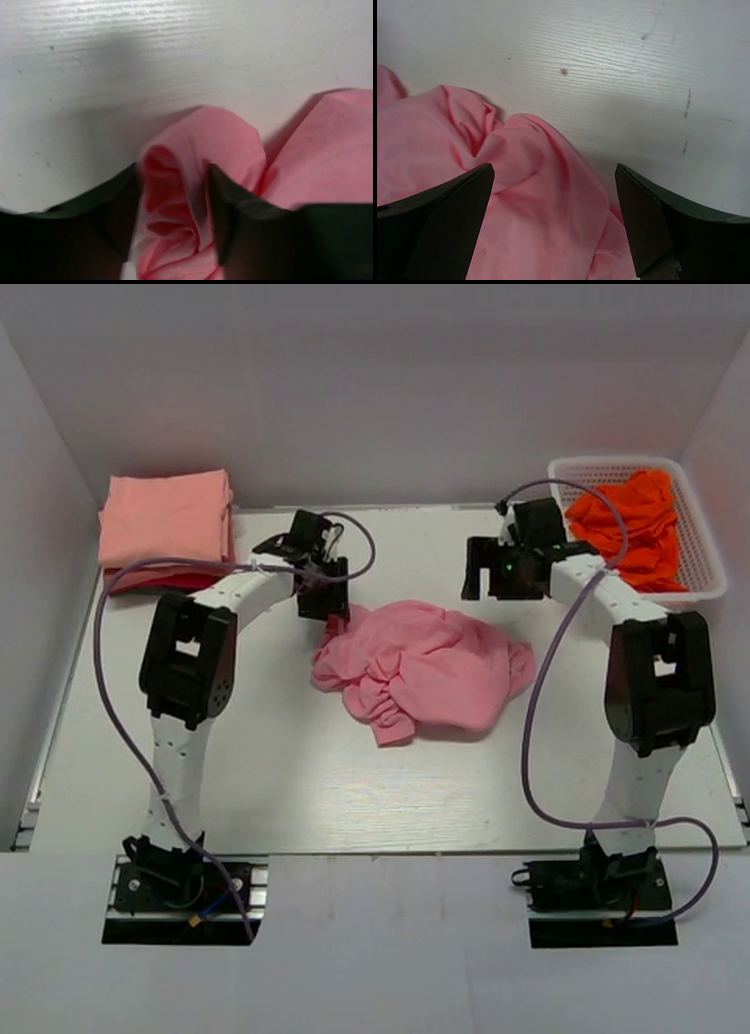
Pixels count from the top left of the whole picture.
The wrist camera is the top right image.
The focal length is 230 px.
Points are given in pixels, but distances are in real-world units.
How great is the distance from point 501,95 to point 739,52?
20.9 cm

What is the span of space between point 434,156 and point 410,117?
0.157 ft

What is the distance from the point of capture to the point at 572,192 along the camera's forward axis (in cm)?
22.0

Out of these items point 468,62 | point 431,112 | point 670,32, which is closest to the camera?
point 670,32

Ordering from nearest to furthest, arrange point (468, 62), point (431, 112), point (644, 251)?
1. point (644, 251)
2. point (431, 112)
3. point (468, 62)

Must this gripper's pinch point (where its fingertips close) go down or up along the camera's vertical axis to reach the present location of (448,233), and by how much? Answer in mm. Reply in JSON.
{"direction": "down", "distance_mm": 20}

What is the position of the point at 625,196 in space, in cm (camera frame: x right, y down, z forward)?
(3.5, 3.0, 12.9)

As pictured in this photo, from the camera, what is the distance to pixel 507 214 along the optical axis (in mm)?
236

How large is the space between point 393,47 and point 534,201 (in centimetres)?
22.8

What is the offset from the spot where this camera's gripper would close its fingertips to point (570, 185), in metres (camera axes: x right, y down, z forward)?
(0.013, 0.024, 0.071)

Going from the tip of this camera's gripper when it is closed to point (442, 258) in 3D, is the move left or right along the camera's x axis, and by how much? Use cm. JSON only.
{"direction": "left", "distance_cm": 4.1}

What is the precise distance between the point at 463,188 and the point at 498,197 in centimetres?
13.5

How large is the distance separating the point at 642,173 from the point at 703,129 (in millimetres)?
64

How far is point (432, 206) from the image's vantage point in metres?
0.080

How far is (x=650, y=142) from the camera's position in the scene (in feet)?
0.679

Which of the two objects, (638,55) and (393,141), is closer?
(638,55)

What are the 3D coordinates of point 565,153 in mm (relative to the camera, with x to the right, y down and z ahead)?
(2, 10, 219)

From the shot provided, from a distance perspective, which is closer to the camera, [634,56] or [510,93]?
[634,56]

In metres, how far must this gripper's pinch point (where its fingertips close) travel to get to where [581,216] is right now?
0.087

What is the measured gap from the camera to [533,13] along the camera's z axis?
207mm

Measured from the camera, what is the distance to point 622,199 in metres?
0.135

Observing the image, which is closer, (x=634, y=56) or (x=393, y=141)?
(x=634, y=56)

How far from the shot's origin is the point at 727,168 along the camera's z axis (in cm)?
19.7

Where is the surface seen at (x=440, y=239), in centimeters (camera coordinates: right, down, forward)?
(-4.7, 3.7, 8.6)

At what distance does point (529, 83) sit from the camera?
0.221 metres

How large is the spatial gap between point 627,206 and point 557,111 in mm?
123

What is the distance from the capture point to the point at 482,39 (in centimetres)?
22.3
